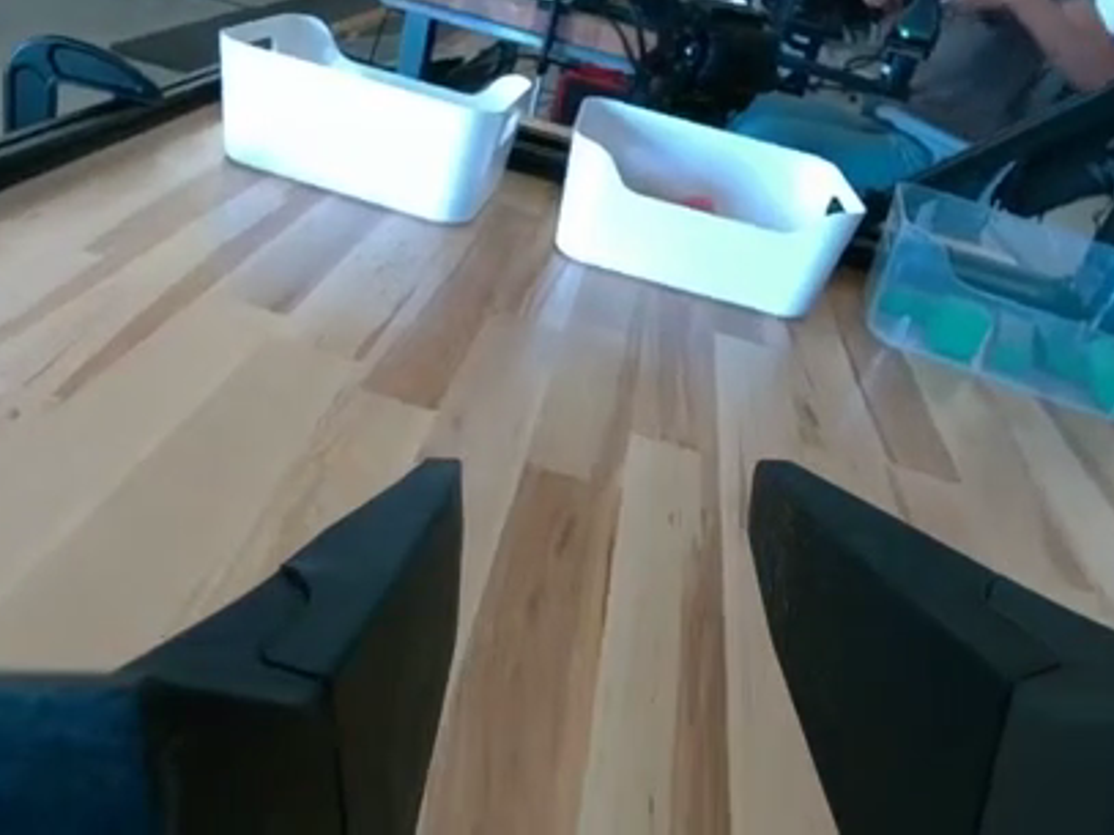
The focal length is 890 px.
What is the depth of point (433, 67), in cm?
181.4
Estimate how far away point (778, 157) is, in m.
0.66
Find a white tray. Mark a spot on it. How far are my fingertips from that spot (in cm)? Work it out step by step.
Where the fingertips would meet: pixel (624, 505), depth ≈ 11.0 cm
White tray: pixel (400, 140), depth ≈ 57.0 cm
Forward = object depth - fingertip depth = 57.0 - 11.0 = 46.0 cm
Right of the fingertips ≈ -10.1 cm
Down from the fingertips ≈ -15.3 cm
Distance = sqrt(forward^2 + right^2 + down^2) = sqrt(46.0^2 + (-10.1)^2 + (-15.3)^2) = 49.5 cm
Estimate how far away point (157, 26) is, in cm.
385.5
